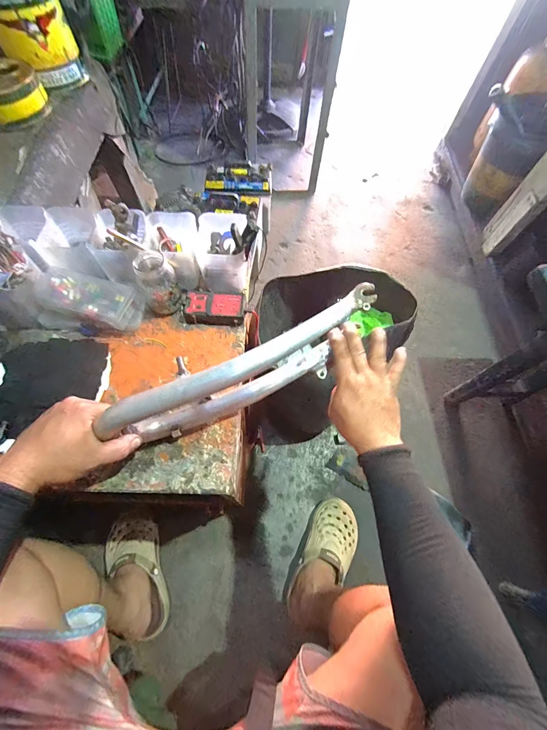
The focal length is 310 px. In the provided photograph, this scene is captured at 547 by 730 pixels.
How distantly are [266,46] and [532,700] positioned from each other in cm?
215.0

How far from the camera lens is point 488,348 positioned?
113.8cm

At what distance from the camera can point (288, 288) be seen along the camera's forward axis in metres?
0.77

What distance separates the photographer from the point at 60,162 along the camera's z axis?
27.53 inches

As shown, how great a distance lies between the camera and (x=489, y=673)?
25.4cm

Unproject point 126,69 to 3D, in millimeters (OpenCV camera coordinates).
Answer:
(-637, -1283, 1341)

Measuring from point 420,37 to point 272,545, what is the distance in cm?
224.9

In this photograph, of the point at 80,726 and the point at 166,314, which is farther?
the point at 166,314

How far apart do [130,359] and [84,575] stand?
35.4cm

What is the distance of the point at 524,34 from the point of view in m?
1.22

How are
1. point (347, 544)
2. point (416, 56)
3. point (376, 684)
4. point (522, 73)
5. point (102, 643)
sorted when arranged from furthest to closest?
point (416, 56) > point (522, 73) > point (347, 544) > point (102, 643) > point (376, 684)

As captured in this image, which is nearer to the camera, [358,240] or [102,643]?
[102,643]

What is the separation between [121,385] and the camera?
0.51m

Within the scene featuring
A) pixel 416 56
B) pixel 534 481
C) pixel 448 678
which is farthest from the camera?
pixel 416 56

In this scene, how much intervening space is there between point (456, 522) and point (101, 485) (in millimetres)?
886

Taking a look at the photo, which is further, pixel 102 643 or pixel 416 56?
pixel 416 56

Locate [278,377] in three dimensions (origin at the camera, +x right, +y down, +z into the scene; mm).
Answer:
(8, 19, 472)

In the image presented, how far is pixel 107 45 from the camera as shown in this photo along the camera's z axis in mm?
1122

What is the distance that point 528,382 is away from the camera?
0.97m

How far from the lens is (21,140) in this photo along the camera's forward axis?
2.205ft

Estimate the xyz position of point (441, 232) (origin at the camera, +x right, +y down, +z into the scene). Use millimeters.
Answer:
(765, -602, 1403)

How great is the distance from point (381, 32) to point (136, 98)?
1.20 meters

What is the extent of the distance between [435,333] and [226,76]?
138.6 cm
